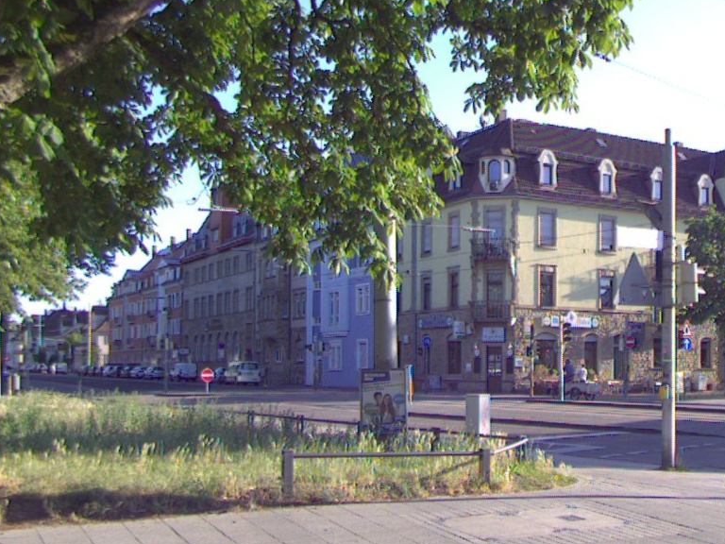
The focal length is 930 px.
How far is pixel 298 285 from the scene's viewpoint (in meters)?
79.9

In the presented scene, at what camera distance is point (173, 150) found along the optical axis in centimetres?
1274

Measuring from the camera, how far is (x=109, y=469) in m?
8.93

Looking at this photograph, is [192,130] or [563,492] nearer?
[563,492]

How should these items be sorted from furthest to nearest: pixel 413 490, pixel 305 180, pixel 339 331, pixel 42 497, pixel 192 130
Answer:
pixel 339 331 → pixel 192 130 → pixel 305 180 → pixel 413 490 → pixel 42 497

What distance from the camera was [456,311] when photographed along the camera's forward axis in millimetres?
56506

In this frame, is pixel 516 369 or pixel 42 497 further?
pixel 516 369

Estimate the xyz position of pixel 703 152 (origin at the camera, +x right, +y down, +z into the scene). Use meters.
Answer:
(24.83, -8.47, 65.63)

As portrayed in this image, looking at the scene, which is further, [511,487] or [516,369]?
[516,369]

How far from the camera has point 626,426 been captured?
19794 mm

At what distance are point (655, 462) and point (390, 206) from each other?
18.2 ft

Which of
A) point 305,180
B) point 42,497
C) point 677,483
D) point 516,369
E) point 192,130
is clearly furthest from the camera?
point 516,369

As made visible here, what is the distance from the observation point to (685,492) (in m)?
8.85

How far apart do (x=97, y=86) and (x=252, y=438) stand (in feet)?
17.4

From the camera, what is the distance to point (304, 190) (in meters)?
11.7

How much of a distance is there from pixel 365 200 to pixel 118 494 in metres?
4.16

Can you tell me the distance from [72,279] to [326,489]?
2689 cm

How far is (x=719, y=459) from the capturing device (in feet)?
45.0

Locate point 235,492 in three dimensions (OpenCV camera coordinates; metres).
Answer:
(-1.07, 1.82, 8.12)

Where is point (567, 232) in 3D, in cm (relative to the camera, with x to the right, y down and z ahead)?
(1264, -235, 5628)

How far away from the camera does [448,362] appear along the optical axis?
58.0 m

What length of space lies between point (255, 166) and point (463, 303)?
44.2m

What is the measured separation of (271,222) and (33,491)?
5176 mm
